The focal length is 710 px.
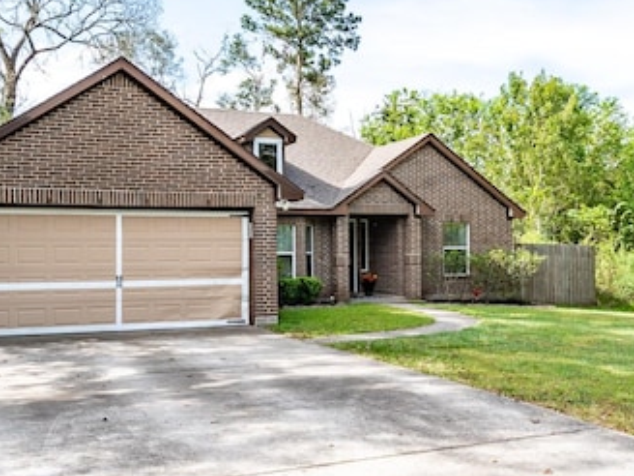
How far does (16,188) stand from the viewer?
11898 millimetres

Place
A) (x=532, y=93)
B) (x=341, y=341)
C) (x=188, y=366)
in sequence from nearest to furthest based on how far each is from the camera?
(x=188, y=366), (x=341, y=341), (x=532, y=93)

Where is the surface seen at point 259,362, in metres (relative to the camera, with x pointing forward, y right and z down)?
(9.74, -0.77, 1.70)

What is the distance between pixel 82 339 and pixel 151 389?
452cm

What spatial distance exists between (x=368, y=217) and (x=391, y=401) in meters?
14.6

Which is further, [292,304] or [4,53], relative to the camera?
[4,53]

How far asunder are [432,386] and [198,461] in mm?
3553

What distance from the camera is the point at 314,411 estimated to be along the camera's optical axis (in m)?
6.99

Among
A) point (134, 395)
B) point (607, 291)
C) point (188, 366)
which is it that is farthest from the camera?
point (607, 291)

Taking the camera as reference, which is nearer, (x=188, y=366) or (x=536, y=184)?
(x=188, y=366)

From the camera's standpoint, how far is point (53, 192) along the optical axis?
12.1 meters

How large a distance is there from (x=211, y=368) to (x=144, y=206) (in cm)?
441

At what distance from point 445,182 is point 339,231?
421 centimetres

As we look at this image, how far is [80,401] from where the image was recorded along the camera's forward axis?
24.8ft

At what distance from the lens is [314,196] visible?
20.2 m

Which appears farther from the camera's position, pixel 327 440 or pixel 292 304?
pixel 292 304

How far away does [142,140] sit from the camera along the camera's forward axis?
12.8m

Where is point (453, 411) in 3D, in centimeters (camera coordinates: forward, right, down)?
(699, 134, 170)

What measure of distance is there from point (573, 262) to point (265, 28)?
2432cm

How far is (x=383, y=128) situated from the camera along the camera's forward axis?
38788mm

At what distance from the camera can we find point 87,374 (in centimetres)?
905

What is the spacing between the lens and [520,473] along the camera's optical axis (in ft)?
16.8

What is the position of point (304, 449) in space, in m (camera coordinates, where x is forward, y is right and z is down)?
(5.72, -0.10, 1.69)
